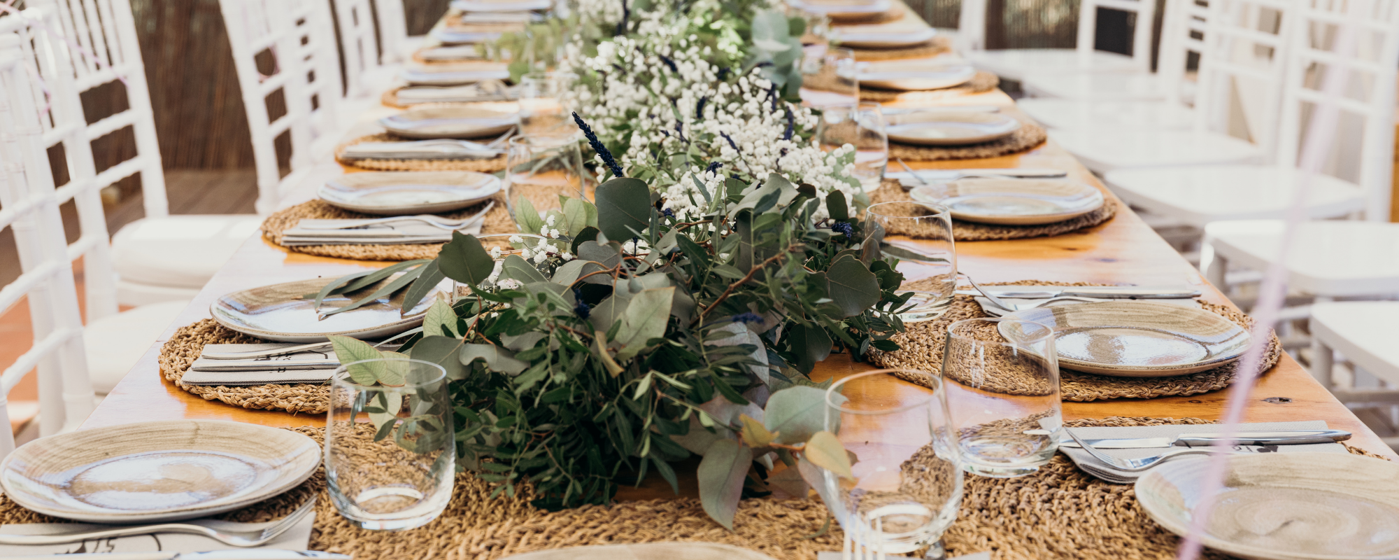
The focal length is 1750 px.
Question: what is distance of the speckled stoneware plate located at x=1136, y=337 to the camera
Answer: Roughly 167 cm.

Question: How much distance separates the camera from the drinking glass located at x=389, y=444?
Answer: Roughly 127 cm.

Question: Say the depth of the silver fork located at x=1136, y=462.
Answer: Roughly 139 cm.

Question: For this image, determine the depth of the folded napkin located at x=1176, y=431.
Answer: Roughly 144 cm.

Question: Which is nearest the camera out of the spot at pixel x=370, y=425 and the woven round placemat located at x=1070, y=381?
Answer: The spot at pixel x=370, y=425.

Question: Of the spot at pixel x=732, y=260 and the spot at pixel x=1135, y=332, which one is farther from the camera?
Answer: The spot at pixel x=1135, y=332.

